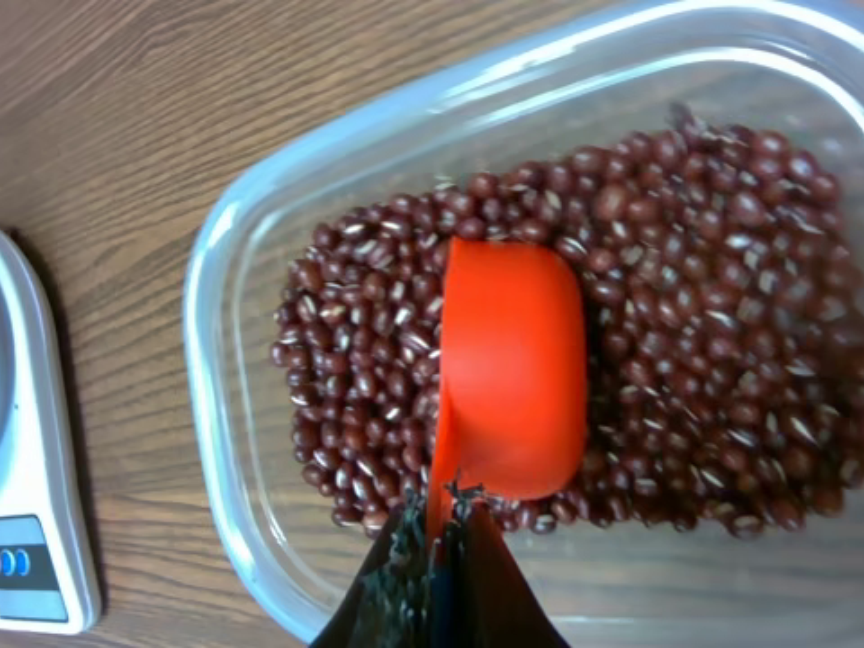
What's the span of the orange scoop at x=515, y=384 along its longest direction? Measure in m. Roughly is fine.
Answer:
Estimated 0.05 m.
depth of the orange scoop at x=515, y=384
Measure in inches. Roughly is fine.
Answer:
It's about 5 in away.
